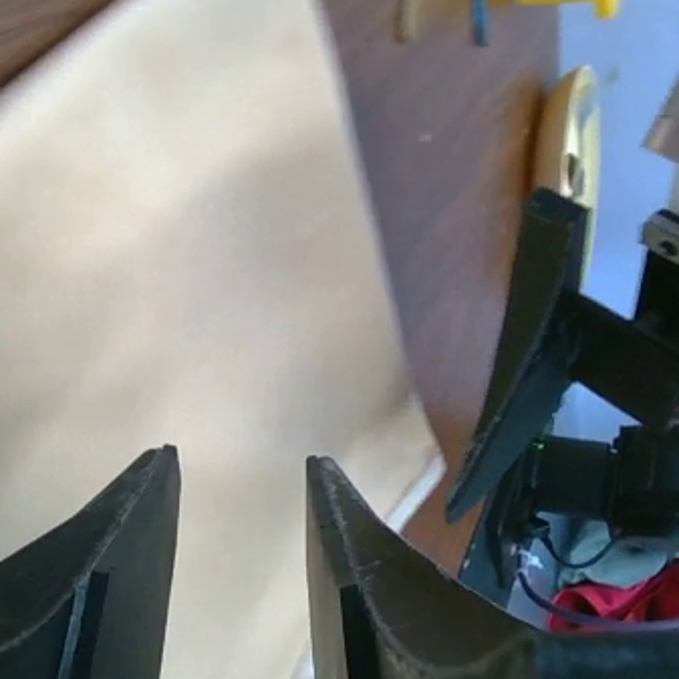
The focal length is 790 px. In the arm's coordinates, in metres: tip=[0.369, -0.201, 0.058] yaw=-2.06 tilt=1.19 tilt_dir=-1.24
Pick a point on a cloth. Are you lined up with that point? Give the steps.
Cloth: pixel (129, 262)
Going straight down, the gripper lands at: (48, 437)
Offset right in the picture ≈ 0.027 m
Offset up in the picture ≈ 0.038 m
Picture right, in the arm's axes = (cos(yaw), sin(yaw)) = (cos(-2.06), sin(-2.06)) = (-0.470, -0.883)
Picture up, in the arm's axes = (-sin(yaw), cos(yaw)) = (0.883, -0.470)
Move = offset right × picture right + offset up × picture up = 0.027 × (-0.470, -0.883) + 0.038 × (0.883, -0.470) = (0.021, -0.042) m
Target = tip + move = (0.369, -0.201) + (0.021, -0.042) = (0.390, -0.243) m
Distance to move = √(0.021² + (-0.042)²) = 0.047 m
Lined up (within 0.02 m)? 0.047 ≥ 0.02, so no
